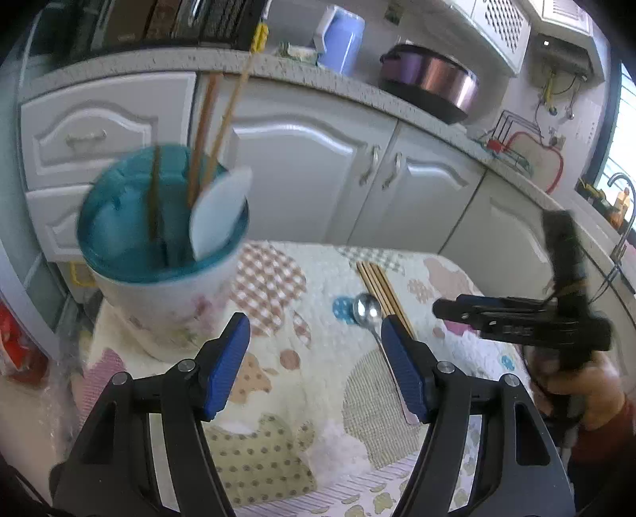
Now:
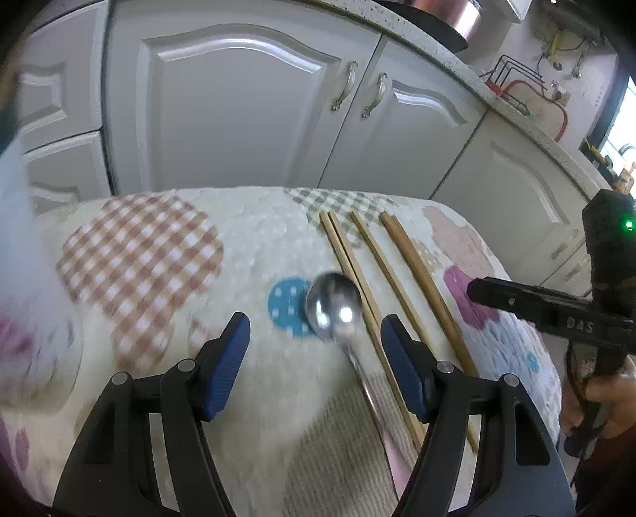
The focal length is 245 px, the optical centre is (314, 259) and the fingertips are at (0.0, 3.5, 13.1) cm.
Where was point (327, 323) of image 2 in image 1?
[364, 317]
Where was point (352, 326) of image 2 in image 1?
[376, 319]
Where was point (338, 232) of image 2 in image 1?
[367, 274]
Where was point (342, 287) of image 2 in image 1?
[370, 299]
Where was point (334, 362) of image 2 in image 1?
[367, 337]
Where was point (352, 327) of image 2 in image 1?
[376, 320]
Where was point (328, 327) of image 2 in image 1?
[364, 319]
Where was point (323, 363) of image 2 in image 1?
[361, 337]
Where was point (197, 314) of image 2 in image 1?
[296, 310]
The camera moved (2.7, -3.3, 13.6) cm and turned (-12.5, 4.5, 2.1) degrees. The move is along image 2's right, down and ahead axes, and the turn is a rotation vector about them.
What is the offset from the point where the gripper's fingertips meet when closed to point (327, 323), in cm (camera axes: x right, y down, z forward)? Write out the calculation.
In image 1: (364, 317)
Lens distortion: small
Without the rotation = (364, 317) rotated by (12.5, -4.5, -2.1) degrees = (344, 261)
Parallax in y = 261 - 323 = -62 px
Pixels from centre = 261 - 259 = 2 px
Depth = (focal length * move down - pixels from centre * move ahead) / parallax = (245 * (-3.3) - 2 * 13.6) / (-62) = (-808.5 - 27.2) / (-62) = -835.7 / (-62) = 13.5 cm
Right of the camera = (x - centre x) * depth / focal length = (327 - 314) * 13.5 / 245 = 0.7 cm
Down from the camera = (y - centre y) * depth / focal length = (323 - 259) * 13.5 / 245 = 3.5 cm
From the fingertips = (right, down, depth) - fingertips = (0.7, 3.5, 13.5) - (0.0, 3.5, 13.1) = (0.7, 0.0, 0.4) cm
Is that point where the fingertips would close? yes
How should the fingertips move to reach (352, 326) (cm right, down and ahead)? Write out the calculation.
In image 1: (376, 319)
Lens distortion: small
Without the rotation = (376, 319) rotated by (12.5, -4.5, -2.1) degrees = (356, 262)
Parallax in y = 262 - 326 = -64 px
Pixels from centre = 262 - 259 = 3 px
Depth = (focal length * move down - pixels from centre * move ahead) / parallax = (245 * (-3.3) - 3 * 13.6) / (-64) = (-808.5 - 40.8) / (-64) = -849.3 / (-64) = 13.3 cm
Right of the camera = (x - centre x) * depth / focal length = (352 - 314) * 13.3 / 245 = 2.1 cm
Down from the camera = (y - centre y) * depth / focal length = (326 - 259) * 13.3 / 245 = 3.6 cm
From the fingertips = (right, down, depth) - fingertips = (2.1, 3.6, 13.3) - (0.0, 3.5, 13.1) = (2.1, 0.1, 0.2) cm
Is that point where the fingertips would close? maybe
